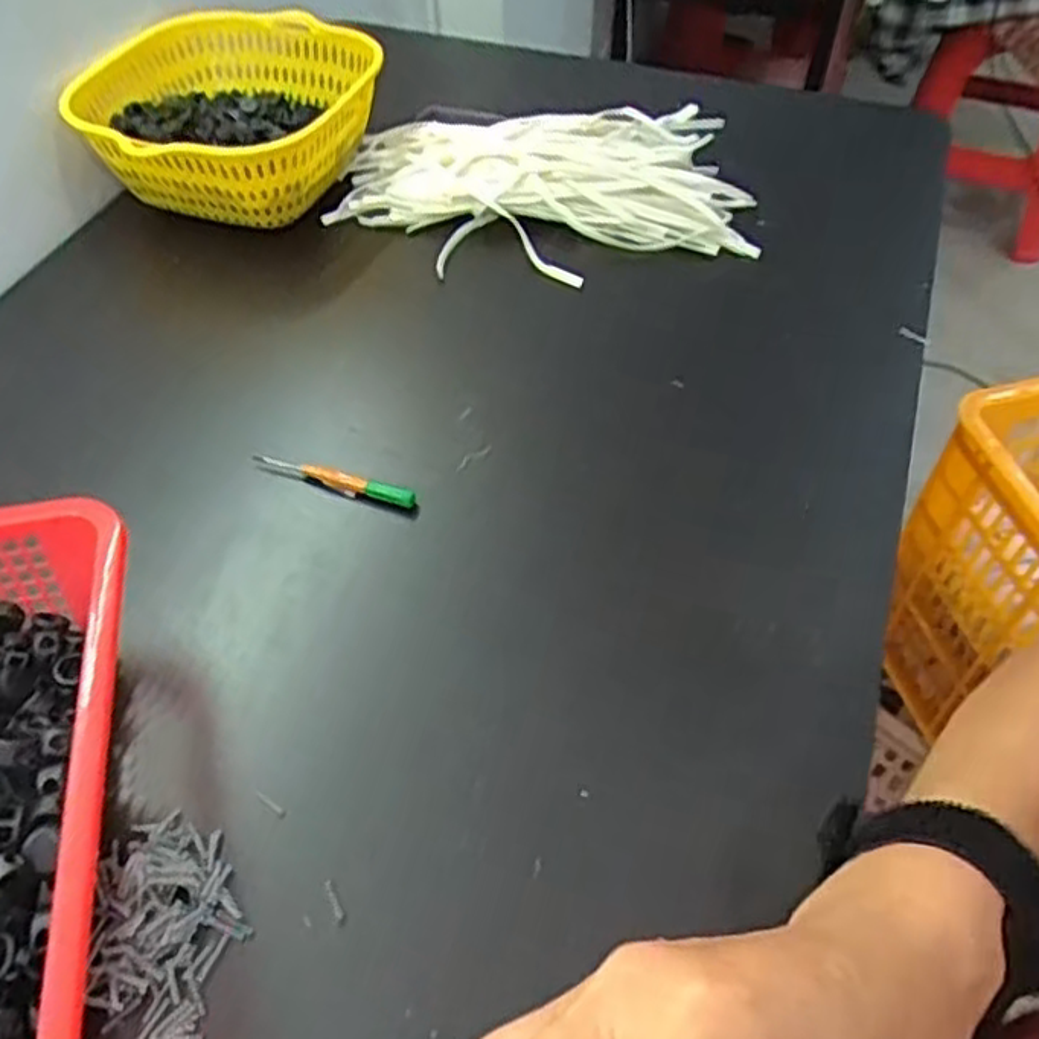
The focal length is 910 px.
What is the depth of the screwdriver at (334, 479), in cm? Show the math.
Edges: (252, 458), (416, 503)
True size across the line of sight ≈ 9.4 cm
Size in pixels = √((416 - 252)² + (503 - 458)²) = 170 px
Distance = focal length · true size / size in pixels = 910 · 9.4 / 170 = 50.3 cm
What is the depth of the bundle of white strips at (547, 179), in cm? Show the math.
Edges: (321, 225), (752, 195)
True size across the line of sight ≈ 32.0 cm
Size in pixels = √((752 - 321)² + (225 - 195)²) = 432 px
Distance = focal length · true size / size in pixels = 910 · 32.0 / 432 = 67.4 cm
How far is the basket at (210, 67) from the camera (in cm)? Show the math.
Edges: (57, 106), (373, 106)
True size across the line of sight ≈ 23.5 cm
Size in pixels = 373 - 57 = 316 px
Distance = focal length · true size / size in pixels = 910 · 23.5 / 316 = 67.7 cm
